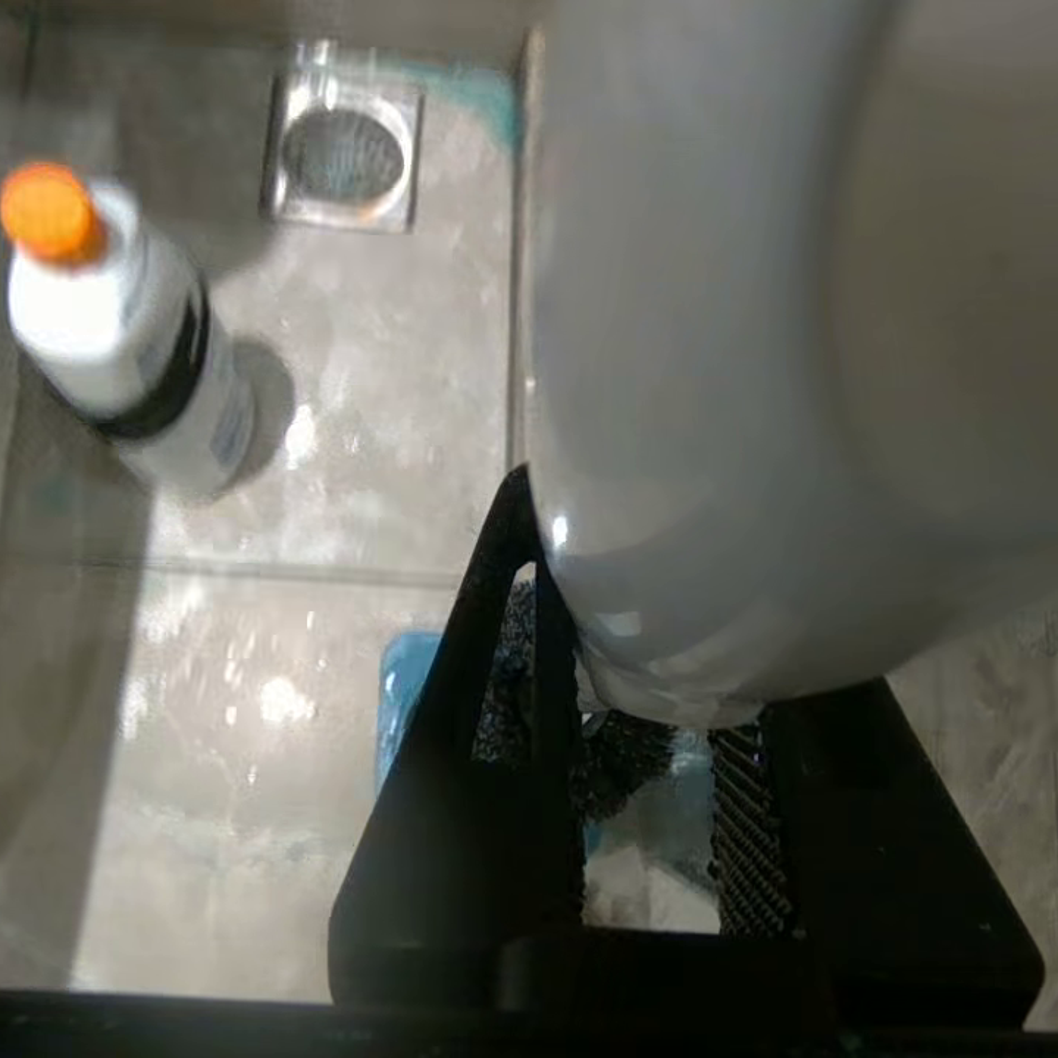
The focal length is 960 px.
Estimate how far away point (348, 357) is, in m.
0.612
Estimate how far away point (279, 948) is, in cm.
54.9
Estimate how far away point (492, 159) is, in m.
0.649
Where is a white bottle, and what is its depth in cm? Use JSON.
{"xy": [108, 291], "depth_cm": 35.8}
